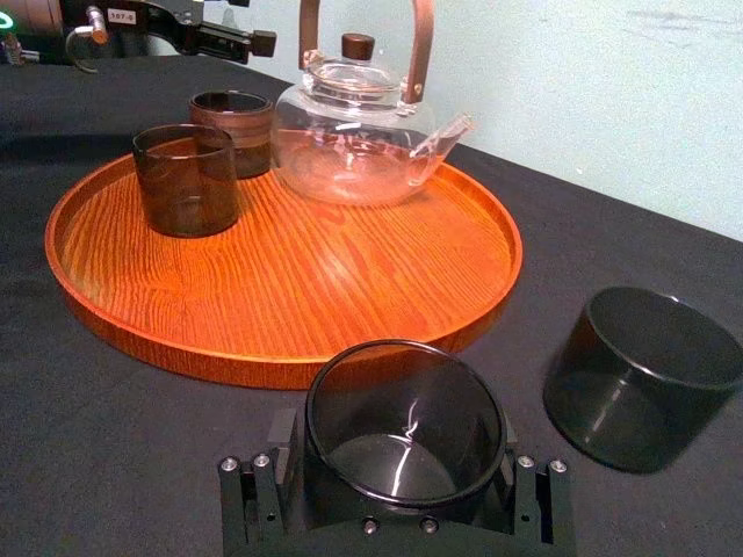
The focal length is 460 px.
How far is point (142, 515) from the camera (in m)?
0.169
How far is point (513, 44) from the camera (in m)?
0.488
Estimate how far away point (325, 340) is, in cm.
25.1
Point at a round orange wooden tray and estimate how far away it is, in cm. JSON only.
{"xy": [289, 267], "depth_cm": 30.5}
